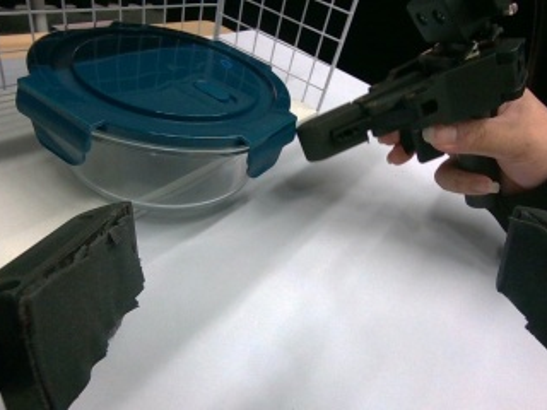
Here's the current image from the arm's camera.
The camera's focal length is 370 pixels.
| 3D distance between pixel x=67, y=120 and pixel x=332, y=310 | 0.179 meters |
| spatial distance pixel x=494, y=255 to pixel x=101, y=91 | 0.322 meters |
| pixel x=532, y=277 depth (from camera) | 0.078 meters |
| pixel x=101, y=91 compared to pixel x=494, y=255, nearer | Pixel x=101, y=91 |
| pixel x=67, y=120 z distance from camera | 0.185 meters |
